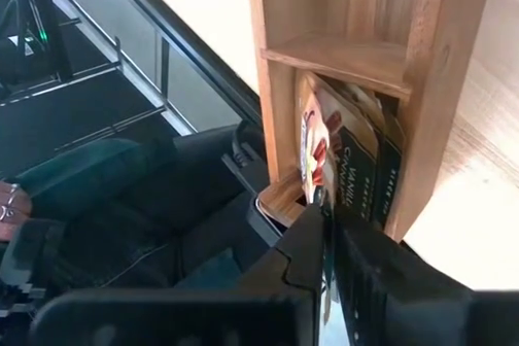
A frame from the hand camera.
Question: Is the claim 'the tray at (424, 99) is not on the right side of the photo' correct?
Answer: no

Question: If the robot kept only the left half of the image, would the part of the tray at (424, 99) still be visible?
Answer: no

